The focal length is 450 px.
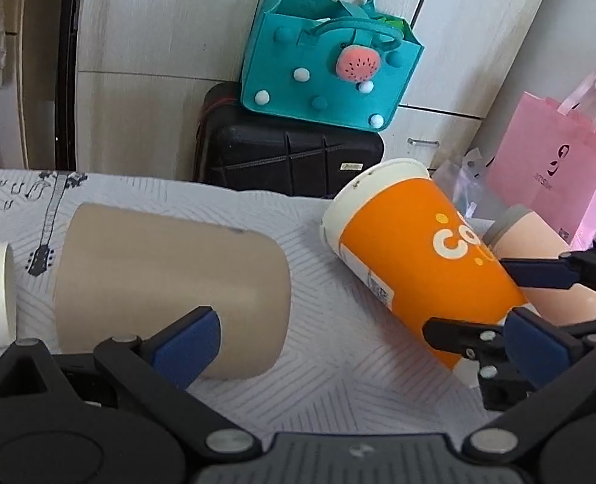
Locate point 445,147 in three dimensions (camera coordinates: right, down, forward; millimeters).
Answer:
(403, -259, 1175)

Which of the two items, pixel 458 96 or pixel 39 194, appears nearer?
pixel 39 194

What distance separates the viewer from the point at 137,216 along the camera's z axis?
19.7 cm

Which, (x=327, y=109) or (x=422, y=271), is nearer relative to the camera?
(x=422, y=271)

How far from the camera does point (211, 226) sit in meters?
0.210

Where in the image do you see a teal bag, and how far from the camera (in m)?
(329, 58), 0.695 m

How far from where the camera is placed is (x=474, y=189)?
3.686ft

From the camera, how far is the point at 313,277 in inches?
11.81

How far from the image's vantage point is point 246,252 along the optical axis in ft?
0.671

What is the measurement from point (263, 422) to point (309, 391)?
0.033m

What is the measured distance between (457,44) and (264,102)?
1.737ft

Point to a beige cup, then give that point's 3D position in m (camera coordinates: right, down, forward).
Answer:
[173, 286], at (-0.053, 0.019, 0.184)

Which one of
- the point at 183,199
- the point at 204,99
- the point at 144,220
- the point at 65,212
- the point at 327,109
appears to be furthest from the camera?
the point at 204,99

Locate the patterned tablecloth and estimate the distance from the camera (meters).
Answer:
(354, 365), 0.256 meters

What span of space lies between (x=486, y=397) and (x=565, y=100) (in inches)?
35.14

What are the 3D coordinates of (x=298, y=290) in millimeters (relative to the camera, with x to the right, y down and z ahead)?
(0, 31, 287)

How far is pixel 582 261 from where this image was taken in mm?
216

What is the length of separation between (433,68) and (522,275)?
0.872 m

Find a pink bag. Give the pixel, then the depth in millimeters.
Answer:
(558, 172), 820 millimeters

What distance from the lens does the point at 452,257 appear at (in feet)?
0.804

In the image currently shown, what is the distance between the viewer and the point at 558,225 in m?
0.818
